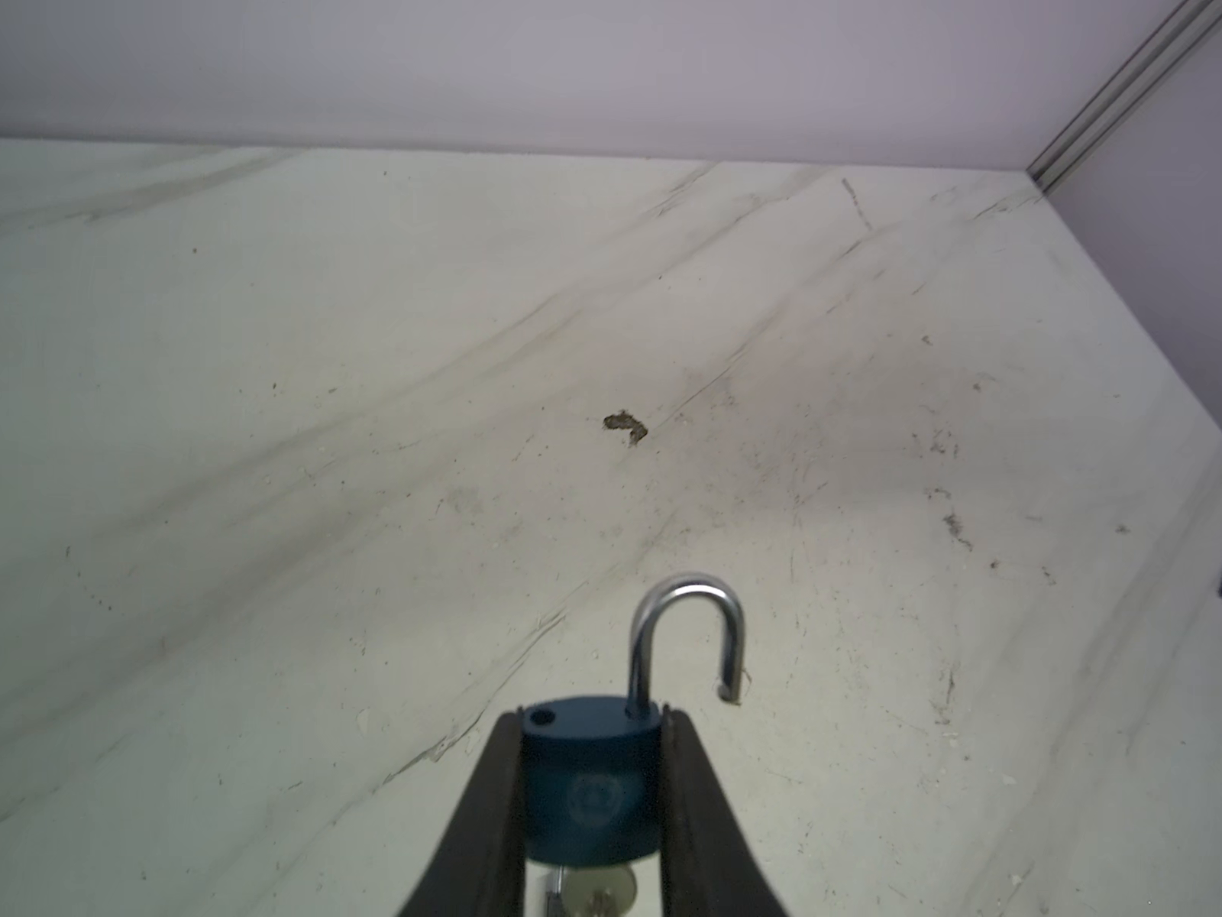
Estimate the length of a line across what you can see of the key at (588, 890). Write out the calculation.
Actual span ≈ 1.1 cm
Opposite edges: (544, 890), (637, 890)
Apparent span = 637 - 544 = 93 px
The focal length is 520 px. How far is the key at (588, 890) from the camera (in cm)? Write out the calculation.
Depth = focal length · actual span / apparent span = 520 · 1.1 / 93 = 6.2 cm
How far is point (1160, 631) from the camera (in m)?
0.375
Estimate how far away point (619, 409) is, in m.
0.373
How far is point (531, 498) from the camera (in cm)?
33.1
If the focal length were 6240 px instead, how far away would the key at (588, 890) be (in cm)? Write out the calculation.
Depth = focal length · actual span / apparent span = 6240 · 1.1 / 93 = 73.8 cm
